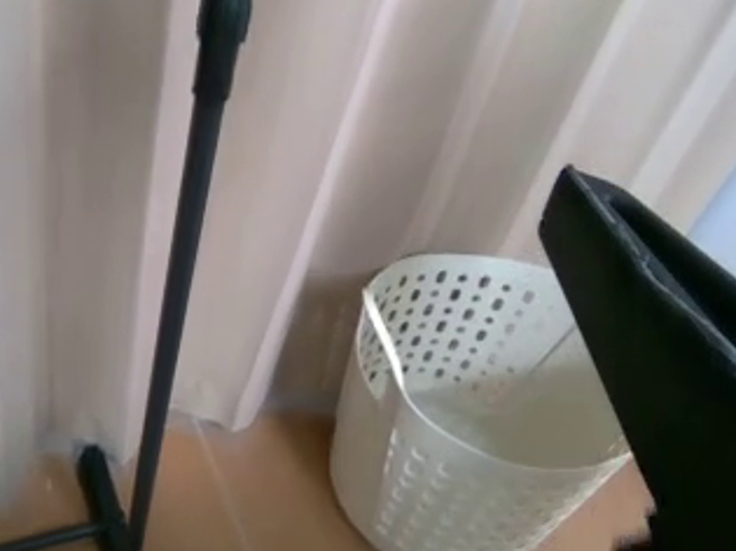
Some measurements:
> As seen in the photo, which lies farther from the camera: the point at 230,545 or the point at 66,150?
point at 230,545
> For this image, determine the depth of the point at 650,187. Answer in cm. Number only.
126.3
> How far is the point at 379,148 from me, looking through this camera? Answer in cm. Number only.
98.0
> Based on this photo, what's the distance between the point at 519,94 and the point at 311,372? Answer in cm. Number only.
54.8
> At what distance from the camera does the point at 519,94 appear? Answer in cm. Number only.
102.1
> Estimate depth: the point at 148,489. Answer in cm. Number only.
84.4
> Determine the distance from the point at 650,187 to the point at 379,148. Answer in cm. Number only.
49.7
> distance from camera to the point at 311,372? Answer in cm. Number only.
127.9
